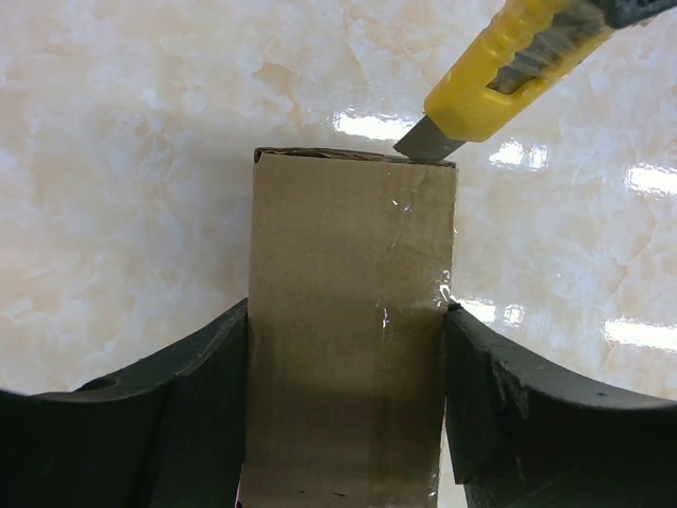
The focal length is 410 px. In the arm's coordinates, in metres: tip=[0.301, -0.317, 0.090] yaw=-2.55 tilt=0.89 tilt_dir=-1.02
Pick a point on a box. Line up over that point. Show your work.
Box: pixel (349, 339)
Where the gripper would land: (346, 307)
Offset right in the image ≈ 0.000 m
Offset up in the image ≈ -0.006 m
Image right, in the arm's axes = (cos(yaw), sin(yaw)) = (cos(-2.55), sin(-2.55)) = (-0.830, -0.558)
Image up, in the arm's axes = (-sin(yaw), cos(yaw)) = (0.558, -0.830)
Move = offset right · image right + offset up · image up = 0.000 · (-0.830, -0.558) + (-0.006) · (0.558, -0.830) = (-0.003, 0.005) m
Target = tip + move = (0.301, -0.317) + (-0.003, 0.005) = (0.298, -0.312) m
Length of the move = √((-0.003)² + 0.005²) = 0.006 m
Lined up before the move (within 0.02 m)? 0.006 < 0.02, so yes
